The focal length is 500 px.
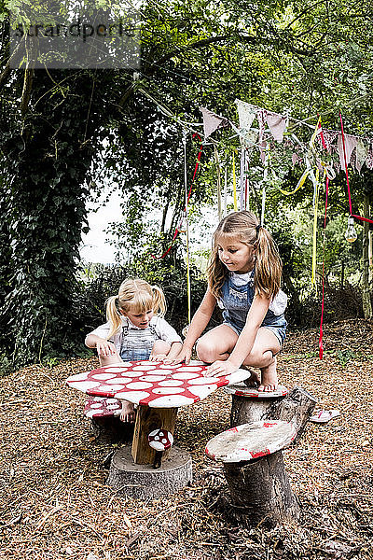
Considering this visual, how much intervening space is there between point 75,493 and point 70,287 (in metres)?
3.28

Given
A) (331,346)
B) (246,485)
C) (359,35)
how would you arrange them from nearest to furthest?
1. (246,485)
2. (359,35)
3. (331,346)

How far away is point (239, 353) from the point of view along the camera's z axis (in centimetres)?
242

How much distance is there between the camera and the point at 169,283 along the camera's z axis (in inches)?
248

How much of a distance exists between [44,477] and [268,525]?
4.02 ft

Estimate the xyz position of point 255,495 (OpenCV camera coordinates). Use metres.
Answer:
(0.28, 0.85, 1.96)

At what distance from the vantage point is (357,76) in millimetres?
4270

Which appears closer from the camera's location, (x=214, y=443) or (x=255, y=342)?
(x=214, y=443)

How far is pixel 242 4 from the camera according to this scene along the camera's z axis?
4469 millimetres

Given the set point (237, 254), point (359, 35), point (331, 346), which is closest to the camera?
point (237, 254)

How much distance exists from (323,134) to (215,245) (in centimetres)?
234

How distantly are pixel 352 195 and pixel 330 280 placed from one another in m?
1.85

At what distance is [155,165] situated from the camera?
619 cm

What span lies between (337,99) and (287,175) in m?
2.98

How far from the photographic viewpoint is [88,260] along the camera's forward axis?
20.3ft

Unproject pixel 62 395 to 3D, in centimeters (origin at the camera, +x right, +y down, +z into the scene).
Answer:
(-104, 97, 418)

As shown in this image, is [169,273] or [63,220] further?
[169,273]

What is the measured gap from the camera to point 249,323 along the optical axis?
8.11ft

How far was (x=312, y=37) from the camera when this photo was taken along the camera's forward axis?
5441 millimetres

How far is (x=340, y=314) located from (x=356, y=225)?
159 centimetres

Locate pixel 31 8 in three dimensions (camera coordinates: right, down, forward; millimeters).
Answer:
(-1206, -2104, 3846)

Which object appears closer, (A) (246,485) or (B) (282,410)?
(A) (246,485)

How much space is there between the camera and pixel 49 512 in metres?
2.16
